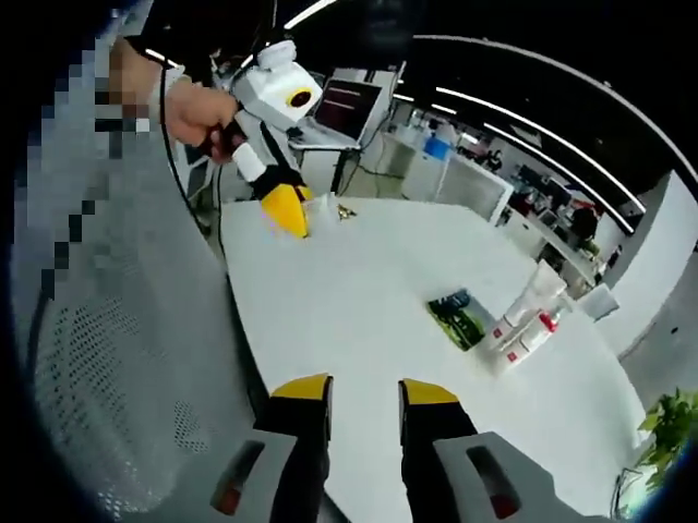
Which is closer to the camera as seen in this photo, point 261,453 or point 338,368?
point 261,453

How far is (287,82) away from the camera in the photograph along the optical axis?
139 mm

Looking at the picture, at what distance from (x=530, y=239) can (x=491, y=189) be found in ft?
4.233

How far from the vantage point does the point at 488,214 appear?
3.794ft

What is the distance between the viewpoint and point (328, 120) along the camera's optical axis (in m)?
0.760

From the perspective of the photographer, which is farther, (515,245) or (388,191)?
(388,191)

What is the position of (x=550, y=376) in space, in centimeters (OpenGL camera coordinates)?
(40.9, -22.7, -34.6)

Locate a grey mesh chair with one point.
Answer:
[131,360]

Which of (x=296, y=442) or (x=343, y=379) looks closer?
(x=296, y=442)

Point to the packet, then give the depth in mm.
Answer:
(458,314), 405 mm

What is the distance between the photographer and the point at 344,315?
0.332m

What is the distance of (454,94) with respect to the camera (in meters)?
3.716

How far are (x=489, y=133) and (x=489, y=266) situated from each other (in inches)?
217.58

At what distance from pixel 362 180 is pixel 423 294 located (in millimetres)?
3109

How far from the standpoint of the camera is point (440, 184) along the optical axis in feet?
4.202

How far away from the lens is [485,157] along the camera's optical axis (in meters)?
4.559

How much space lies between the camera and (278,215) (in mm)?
174

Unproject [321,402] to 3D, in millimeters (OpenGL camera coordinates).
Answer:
(-17, -52, -81)

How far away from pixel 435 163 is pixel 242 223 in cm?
279.2
